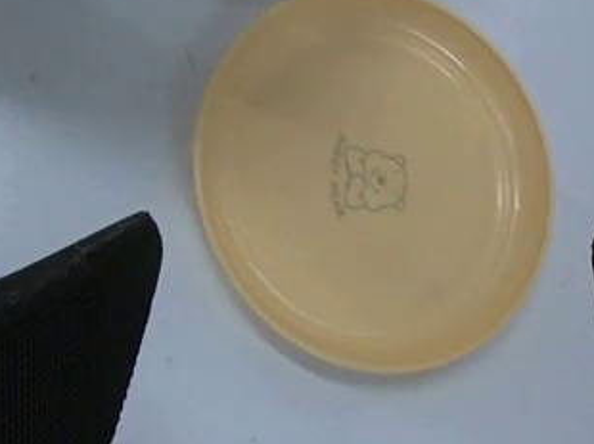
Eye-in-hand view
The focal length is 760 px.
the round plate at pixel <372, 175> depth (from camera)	15.6 inches
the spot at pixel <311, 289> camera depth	14.8 inches
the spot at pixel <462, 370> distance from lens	15.8 inches
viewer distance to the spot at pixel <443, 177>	16.1 inches
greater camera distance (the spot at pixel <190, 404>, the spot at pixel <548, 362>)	the spot at pixel <548, 362>
